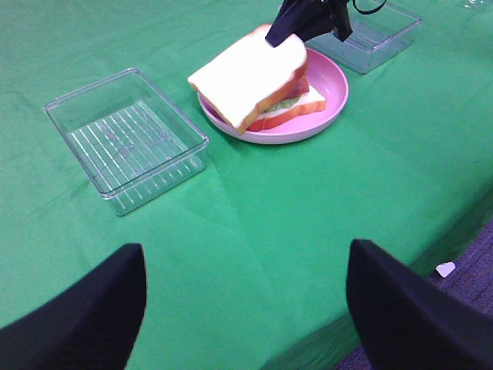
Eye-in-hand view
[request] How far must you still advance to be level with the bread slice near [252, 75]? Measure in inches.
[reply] 15.0 in
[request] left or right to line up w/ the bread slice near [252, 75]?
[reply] right
